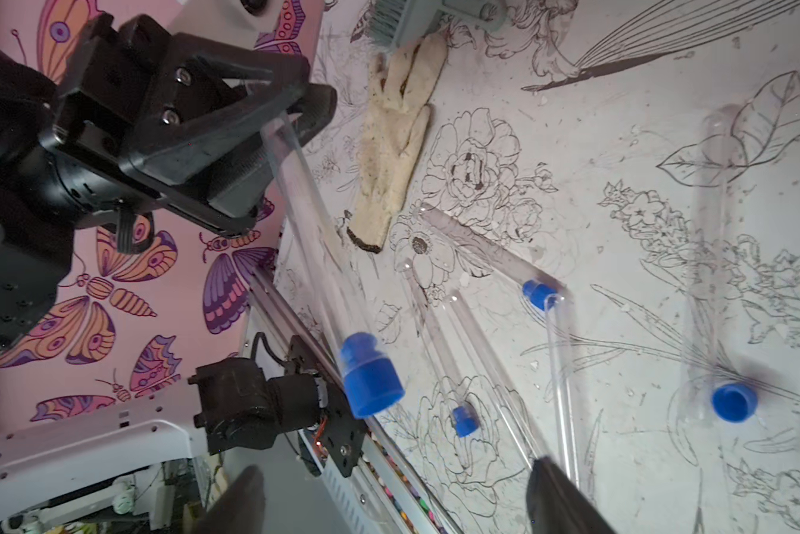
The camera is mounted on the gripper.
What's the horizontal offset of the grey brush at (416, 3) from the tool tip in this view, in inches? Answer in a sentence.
The sideways correction needed to align the end effector with the grey brush at (416, 3) is 0.6 in right.

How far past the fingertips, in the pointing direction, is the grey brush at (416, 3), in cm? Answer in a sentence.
In the pointing direction, the distance still to close between the jaws and the grey brush at (416, 3) is 40.0 cm.

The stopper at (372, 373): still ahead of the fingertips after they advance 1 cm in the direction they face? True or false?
True.

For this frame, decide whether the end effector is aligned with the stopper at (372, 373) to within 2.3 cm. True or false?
True.

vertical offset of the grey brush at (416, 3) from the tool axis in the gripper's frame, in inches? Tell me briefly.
Move 4.8 in up.

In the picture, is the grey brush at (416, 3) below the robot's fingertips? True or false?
False.

